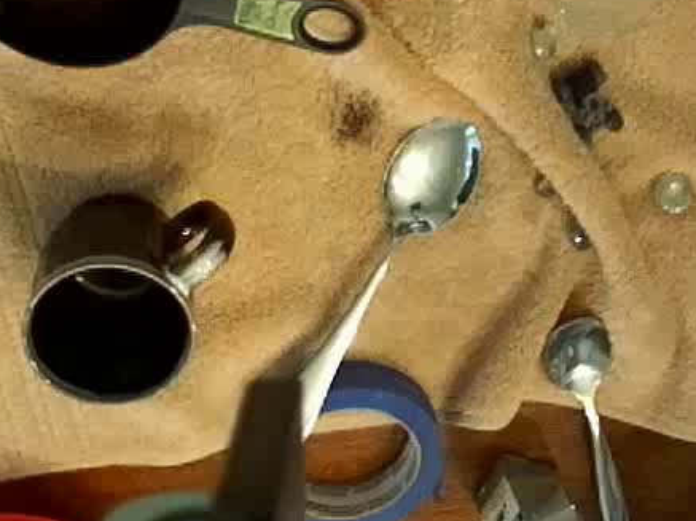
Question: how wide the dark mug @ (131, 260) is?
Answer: 6.8 cm

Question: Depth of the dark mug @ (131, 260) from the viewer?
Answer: 49.2 cm

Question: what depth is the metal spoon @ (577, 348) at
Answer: 63.1 cm

